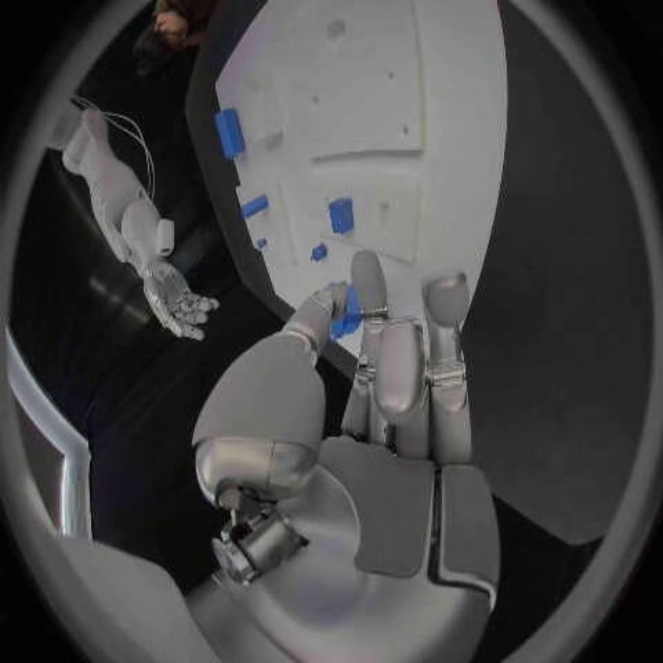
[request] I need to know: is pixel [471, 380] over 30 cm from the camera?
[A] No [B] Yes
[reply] [A]
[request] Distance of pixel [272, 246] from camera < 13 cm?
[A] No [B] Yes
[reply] [A]
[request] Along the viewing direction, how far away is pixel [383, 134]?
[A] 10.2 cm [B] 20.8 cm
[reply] [A]
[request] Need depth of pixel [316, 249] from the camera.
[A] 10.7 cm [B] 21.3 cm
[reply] [B]
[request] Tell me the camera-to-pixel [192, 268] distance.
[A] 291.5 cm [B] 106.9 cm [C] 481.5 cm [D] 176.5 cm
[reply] [B]
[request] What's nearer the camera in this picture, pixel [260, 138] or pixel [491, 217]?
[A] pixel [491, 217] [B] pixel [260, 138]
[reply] [A]
